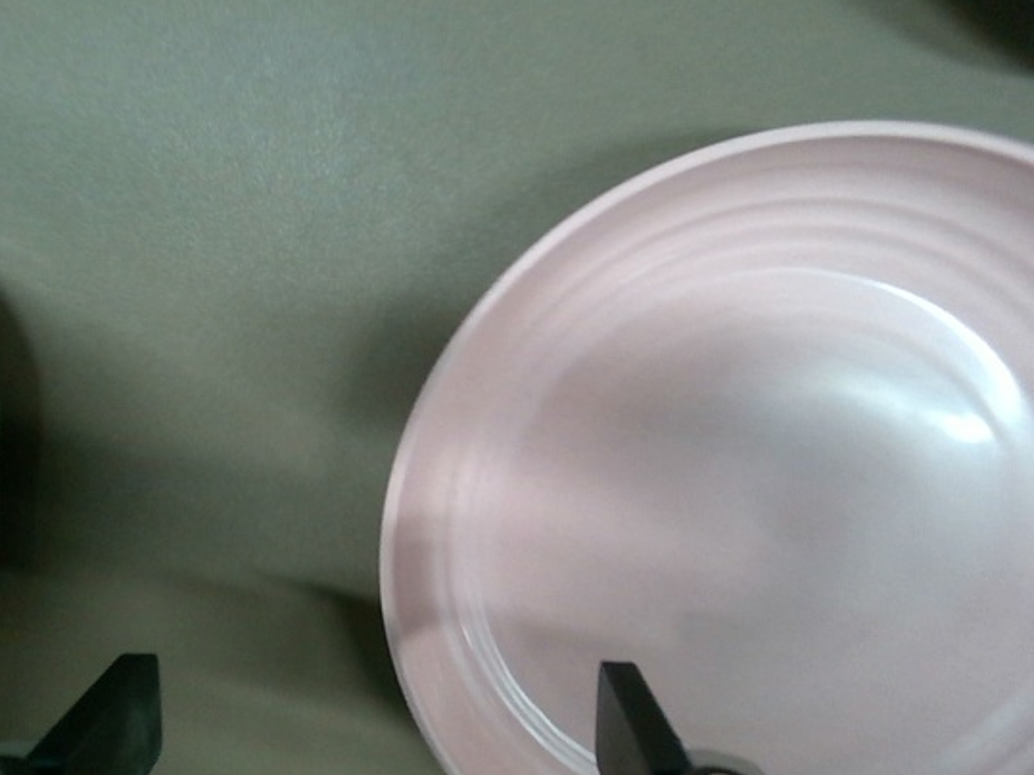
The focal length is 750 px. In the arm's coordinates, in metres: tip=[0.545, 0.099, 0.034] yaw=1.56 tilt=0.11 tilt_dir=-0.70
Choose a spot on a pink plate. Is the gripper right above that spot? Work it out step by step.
Pink plate: at (716, 449)
Spot straight below the gripper: (389, 661)
Offset right in the image ≈ 0.081 m
Offset up in the image ≈ 0.049 m
Image right, in the arm's axes = (cos(yaw), sin(yaw)) = (cos(1.56), sin(1.56)) = (0.011, 1.000)
Image up, in the arm's axes = (-sin(yaw), cos(yaw)) = (-1.000, 0.011)
Move = offset right * image right + offset up * image up = 0.081 * (0.011, 1.000) + 0.049 * (-1.000, 0.011) = (-0.048, 0.082) m
Target = tip + move = (0.545, 0.099) + (-0.048, 0.082) = (0.497, 0.181) m
Distance to move = sqrt((-0.048)^2 + 0.082^2) = 0.095 m
Lined up (within 0.02 m)? 0.095 >= 0.02, so no
